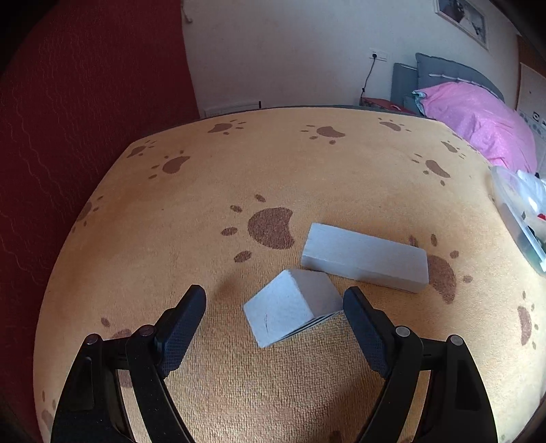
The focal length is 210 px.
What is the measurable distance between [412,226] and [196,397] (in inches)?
8.01

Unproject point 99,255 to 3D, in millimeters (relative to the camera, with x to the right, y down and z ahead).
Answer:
(-172, 23, 155)

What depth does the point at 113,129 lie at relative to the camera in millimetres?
304

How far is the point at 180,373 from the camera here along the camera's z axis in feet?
0.311

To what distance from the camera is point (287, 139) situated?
0.259m

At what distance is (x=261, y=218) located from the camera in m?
0.170

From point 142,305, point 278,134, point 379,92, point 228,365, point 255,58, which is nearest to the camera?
point 228,365

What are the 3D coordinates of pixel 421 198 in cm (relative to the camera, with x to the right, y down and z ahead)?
(15.3, -3.5, 17.7)

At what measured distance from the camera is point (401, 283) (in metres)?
0.114

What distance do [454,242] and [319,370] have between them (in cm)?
16.1

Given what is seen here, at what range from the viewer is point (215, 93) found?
1.186 m

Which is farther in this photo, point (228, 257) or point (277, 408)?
point (228, 257)

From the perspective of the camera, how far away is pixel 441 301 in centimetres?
10.9

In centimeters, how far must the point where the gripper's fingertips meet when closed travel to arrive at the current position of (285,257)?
2.3

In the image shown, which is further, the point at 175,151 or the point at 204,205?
the point at 175,151

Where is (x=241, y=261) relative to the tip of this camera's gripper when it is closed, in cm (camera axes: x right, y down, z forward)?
(-2.2, -1.4, 1.4)

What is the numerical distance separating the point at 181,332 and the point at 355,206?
0.525 ft

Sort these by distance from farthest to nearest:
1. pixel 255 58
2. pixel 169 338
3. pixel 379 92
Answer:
pixel 379 92
pixel 255 58
pixel 169 338

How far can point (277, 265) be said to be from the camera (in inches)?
5.55

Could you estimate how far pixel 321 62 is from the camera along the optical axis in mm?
1090

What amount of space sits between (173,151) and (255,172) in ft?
0.499

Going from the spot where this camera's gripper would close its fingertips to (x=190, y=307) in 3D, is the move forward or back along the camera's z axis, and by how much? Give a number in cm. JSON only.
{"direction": "back", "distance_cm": 3.8}

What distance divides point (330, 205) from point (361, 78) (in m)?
1.624

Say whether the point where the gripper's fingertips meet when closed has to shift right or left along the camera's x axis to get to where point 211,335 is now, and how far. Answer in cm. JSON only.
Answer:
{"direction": "left", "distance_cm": 3.7}

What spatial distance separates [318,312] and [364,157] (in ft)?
0.661

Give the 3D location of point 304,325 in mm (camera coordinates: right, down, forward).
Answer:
(15, 46, 95)

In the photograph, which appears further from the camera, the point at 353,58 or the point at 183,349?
the point at 353,58
